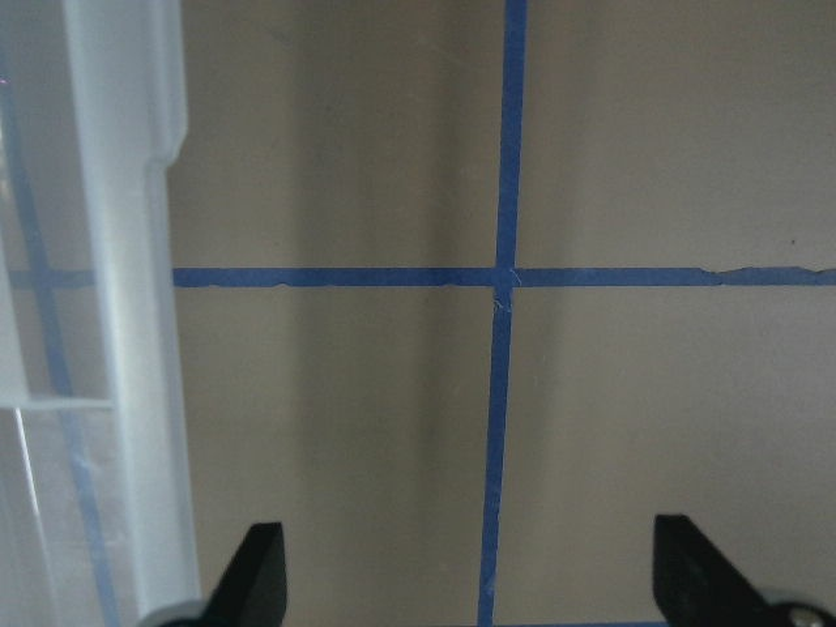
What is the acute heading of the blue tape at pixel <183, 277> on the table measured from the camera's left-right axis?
0 deg
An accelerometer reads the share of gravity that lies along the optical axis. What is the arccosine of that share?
19 deg
